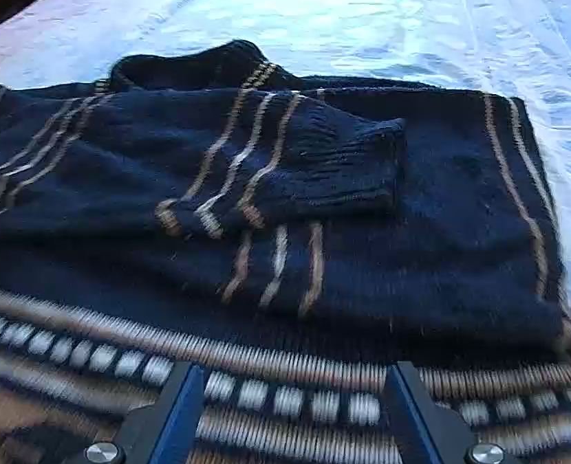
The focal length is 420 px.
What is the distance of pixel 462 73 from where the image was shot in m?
0.322

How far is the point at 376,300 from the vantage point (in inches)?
6.64

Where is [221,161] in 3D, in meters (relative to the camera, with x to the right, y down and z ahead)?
(-0.036, -0.040, 0.234)

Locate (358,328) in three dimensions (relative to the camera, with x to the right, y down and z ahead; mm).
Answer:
(29, 39, 165)

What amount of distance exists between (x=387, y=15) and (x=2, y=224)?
42.4cm

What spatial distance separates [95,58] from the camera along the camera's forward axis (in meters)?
0.420

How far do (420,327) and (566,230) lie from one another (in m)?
0.126

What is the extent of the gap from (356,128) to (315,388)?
15.3 cm

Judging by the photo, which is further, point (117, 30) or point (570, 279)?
point (117, 30)

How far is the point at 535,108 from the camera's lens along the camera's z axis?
0.288m

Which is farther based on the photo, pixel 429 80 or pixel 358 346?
pixel 429 80

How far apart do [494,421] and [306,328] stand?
8.5 cm

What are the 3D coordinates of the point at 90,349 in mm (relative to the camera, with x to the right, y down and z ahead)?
(-86, 50, 166)

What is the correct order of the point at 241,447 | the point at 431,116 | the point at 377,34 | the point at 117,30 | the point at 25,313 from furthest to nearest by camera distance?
the point at 117,30, the point at 377,34, the point at 431,116, the point at 25,313, the point at 241,447

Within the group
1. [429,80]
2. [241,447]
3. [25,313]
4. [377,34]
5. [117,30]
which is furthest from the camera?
[117,30]

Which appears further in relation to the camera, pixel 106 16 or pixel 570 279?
pixel 106 16

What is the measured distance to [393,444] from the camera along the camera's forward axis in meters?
0.131

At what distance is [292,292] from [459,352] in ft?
0.244

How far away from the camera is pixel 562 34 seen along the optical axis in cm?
39.7

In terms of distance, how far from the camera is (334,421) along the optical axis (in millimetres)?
141

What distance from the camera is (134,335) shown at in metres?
0.171

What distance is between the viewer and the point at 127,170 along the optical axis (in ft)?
0.772

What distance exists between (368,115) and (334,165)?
0.180ft
